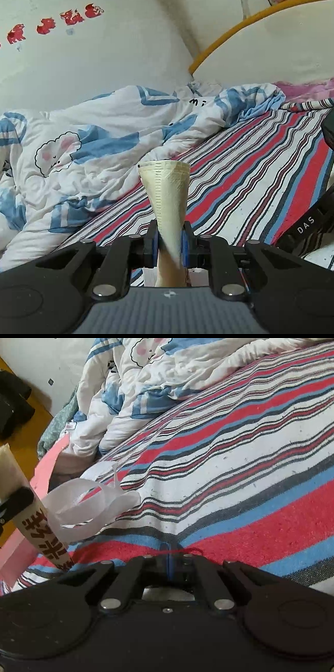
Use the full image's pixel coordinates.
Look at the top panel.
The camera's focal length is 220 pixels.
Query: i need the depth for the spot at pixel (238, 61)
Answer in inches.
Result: 44.2
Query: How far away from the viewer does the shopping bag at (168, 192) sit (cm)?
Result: 12.4
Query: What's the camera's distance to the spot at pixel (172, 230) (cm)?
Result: 12.0
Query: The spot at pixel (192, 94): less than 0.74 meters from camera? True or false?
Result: False
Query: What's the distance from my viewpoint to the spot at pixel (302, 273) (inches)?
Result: 2.4
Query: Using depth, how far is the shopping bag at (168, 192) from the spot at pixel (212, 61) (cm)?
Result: 142.3
